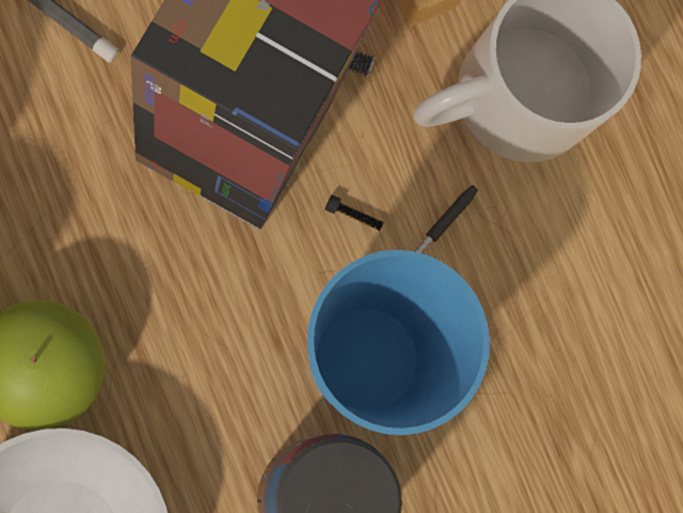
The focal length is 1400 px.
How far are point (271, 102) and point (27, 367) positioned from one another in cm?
19.5

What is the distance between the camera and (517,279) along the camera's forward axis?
765 millimetres

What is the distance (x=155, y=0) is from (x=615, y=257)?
0.290 meters

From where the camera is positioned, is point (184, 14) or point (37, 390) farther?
point (37, 390)

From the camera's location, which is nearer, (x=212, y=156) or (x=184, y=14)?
(x=184, y=14)

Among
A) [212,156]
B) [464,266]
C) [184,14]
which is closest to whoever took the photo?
[184,14]

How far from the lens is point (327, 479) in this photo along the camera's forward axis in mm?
638

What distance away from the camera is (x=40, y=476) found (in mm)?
707

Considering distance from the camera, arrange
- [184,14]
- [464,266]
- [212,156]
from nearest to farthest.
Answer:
1. [184,14]
2. [212,156]
3. [464,266]

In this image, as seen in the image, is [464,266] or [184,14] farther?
[464,266]

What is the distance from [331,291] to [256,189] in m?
0.061

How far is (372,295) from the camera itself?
0.721m

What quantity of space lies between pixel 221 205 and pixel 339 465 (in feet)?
0.560

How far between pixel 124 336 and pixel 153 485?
0.090 meters

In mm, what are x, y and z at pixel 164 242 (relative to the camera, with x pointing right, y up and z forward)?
(-94, 8, 743)

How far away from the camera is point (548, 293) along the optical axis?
30.18 inches

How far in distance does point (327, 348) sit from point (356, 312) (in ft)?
0.083

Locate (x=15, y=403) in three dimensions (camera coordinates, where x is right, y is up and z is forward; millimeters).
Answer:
(-156, -70, 668)

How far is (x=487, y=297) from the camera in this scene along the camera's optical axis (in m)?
0.762

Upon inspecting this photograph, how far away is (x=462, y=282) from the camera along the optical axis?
0.654m

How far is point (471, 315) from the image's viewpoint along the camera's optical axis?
66.1cm

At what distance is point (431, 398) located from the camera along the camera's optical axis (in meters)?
0.691

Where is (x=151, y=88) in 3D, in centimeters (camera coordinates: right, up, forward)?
(-8.0, 7.1, 59.0)
